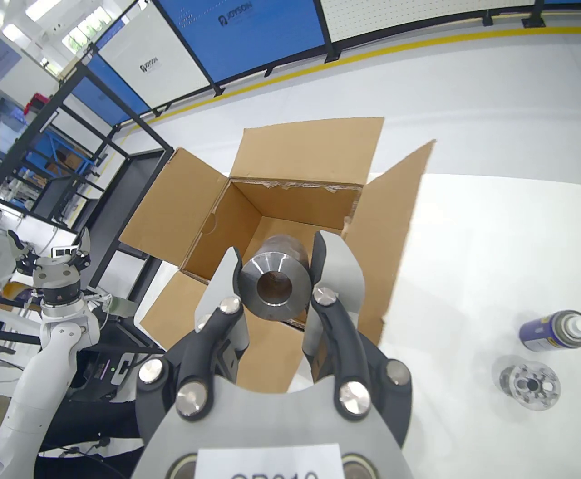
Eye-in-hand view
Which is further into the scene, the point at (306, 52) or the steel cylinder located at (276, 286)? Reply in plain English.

I think the point at (306, 52).

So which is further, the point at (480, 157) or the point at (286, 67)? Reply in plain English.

It's the point at (286, 67).

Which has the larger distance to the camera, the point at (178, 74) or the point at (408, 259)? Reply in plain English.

Looks like the point at (178, 74).

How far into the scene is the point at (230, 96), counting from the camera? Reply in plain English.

The point at (230, 96) sits about 2.59 meters away.

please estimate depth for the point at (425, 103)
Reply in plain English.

I'd estimate 1.35 meters.

